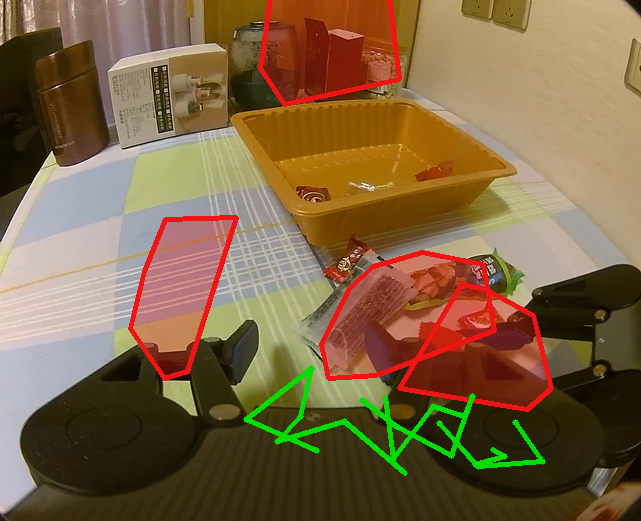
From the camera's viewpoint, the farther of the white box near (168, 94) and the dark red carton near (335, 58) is the dark red carton.
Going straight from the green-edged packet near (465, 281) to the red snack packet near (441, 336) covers 6.6 centimeters.
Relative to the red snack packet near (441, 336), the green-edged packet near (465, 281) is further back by 4.3 centimeters.
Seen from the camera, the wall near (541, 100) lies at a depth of 36.9 centimeters.
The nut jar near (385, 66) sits 50.3 centimeters from the camera.
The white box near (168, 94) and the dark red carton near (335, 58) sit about 28.8 centimeters from each other.
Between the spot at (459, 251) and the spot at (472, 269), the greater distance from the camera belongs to the spot at (459, 251).
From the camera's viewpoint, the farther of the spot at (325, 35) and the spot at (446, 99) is the spot at (446, 99).
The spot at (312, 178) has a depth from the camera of 33.9 centimeters.
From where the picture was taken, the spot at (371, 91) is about 55.0 centimeters away.
